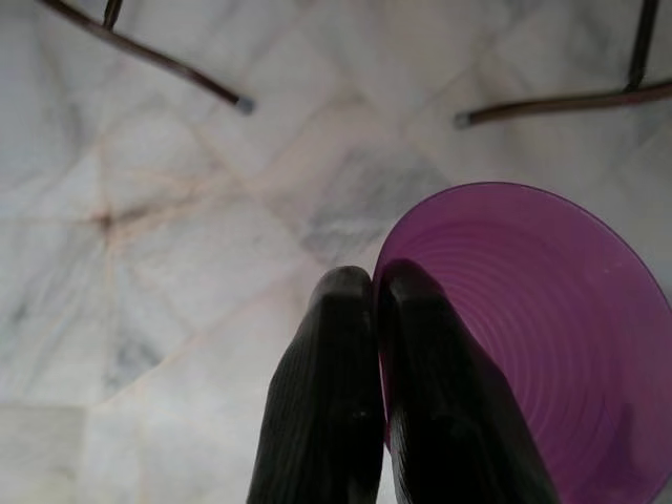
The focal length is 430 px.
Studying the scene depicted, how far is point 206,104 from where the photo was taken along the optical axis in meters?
0.790

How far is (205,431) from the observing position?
0.684m

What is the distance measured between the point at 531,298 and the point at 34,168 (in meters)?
0.960

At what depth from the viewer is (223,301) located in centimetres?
71.4

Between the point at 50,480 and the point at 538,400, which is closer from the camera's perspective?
the point at 538,400

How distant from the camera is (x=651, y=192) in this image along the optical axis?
0.756 metres

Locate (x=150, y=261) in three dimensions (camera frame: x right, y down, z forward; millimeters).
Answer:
(-338, 20, 750)

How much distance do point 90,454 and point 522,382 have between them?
2.680 feet

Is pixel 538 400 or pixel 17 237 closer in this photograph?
pixel 538 400

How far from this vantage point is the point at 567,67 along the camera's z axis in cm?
78.7

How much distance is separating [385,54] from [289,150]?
0.265 metres

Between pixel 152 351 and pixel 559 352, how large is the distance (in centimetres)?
72.4

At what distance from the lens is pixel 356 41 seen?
800mm

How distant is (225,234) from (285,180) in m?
0.142

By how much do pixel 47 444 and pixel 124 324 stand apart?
0.249m

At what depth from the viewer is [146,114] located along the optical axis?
79.9 cm

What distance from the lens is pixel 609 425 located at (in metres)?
0.108

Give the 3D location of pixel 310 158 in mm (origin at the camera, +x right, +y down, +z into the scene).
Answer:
(-54, -165, 753)

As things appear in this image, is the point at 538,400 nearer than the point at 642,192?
Yes

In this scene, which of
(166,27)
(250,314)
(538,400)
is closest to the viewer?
(538,400)

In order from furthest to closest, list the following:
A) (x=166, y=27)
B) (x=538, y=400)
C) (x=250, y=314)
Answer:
(x=166, y=27) > (x=250, y=314) > (x=538, y=400)

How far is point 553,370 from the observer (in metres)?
0.125

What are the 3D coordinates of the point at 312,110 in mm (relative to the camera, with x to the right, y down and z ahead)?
(-51, -257, 777)
